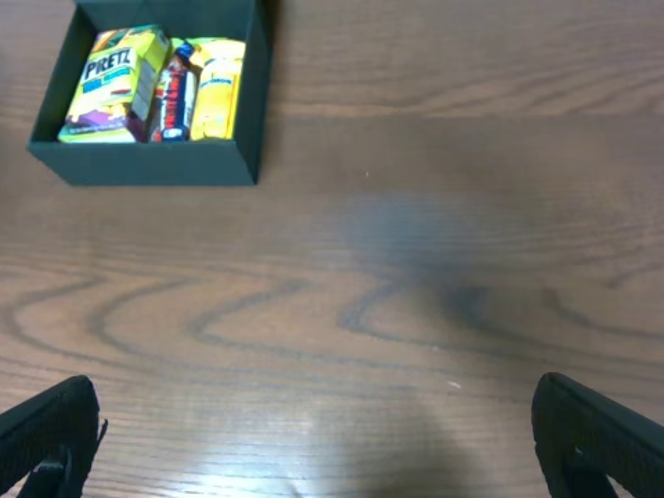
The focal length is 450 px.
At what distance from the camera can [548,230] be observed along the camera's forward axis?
413 millimetres

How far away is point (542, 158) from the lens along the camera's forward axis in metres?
0.440

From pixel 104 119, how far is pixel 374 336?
12.81 inches

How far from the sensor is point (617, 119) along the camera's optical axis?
45.1 centimetres

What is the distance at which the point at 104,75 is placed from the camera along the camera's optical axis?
43.9 centimetres

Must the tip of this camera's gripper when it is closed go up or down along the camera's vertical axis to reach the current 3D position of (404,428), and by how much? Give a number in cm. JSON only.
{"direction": "down", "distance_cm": 10.8}

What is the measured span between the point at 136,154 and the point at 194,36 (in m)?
0.183

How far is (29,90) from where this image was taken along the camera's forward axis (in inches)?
20.36

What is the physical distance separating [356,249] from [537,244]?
0.528 feet

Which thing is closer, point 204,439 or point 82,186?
point 204,439

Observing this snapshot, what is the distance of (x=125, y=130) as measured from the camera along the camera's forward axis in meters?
0.420

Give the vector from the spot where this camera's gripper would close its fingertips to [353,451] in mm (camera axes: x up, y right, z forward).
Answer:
(-126, 22, 261)

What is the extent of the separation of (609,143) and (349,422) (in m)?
0.358

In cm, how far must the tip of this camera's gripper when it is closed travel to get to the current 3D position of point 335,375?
29.1

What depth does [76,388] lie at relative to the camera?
0.086 metres

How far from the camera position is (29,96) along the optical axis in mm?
513

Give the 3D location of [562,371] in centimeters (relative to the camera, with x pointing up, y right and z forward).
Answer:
(-9.8, 18.4, 36.8)

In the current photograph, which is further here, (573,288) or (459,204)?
(459,204)

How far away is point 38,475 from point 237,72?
16.36 inches

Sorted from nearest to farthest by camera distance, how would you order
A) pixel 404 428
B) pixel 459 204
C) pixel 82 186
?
pixel 404 428, pixel 459 204, pixel 82 186

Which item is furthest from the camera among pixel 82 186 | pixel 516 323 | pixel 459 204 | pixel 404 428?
pixel 82 186

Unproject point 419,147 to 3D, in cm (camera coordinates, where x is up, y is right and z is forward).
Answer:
(10.2, 8.7, 45.3)

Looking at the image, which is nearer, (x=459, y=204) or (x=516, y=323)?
(x=516, y=323)

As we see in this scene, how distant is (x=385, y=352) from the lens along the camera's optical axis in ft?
1.253

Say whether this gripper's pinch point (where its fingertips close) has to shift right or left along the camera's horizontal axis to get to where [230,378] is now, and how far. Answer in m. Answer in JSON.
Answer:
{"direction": "left", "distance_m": 0.082}

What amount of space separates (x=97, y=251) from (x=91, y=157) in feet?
0.307

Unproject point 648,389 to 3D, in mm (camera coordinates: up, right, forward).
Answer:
(-109, 245, 360)
